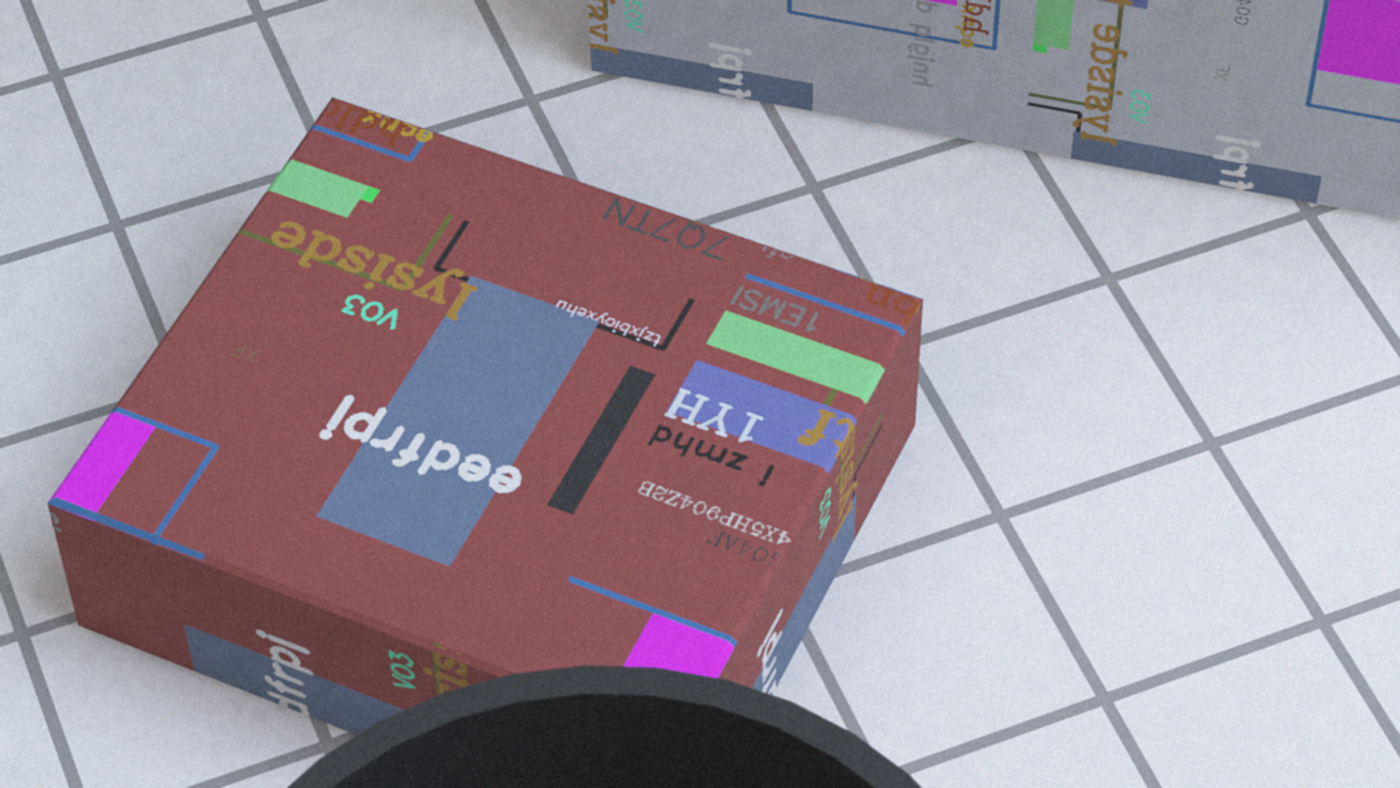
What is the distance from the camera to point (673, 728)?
324 millimetres

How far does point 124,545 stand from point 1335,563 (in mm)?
152

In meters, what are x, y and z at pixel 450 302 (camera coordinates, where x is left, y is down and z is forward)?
(0.031, -0.011, 0.455)

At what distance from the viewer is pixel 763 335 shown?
0.451m

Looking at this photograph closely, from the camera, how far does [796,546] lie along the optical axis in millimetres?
436

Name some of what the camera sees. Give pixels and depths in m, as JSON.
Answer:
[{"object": "box", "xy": [483, 437], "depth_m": 0.442}]

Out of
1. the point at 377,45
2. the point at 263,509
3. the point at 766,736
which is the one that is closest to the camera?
the point at 766,736

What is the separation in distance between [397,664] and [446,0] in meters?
0.131

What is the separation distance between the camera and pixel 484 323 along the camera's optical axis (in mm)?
453

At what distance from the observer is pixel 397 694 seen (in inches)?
17.14

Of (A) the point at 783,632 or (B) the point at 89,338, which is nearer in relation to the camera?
(A) the point at 783,632

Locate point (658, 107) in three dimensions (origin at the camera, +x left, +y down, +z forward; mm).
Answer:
(6, -40, 512)

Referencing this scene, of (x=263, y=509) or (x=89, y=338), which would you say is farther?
(x=89, y=338)

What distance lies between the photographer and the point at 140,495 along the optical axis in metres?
0.437

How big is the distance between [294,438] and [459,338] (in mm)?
25

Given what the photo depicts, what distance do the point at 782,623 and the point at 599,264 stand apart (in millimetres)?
52

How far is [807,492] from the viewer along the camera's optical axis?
0.436 meters

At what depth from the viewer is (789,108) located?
51.2cm
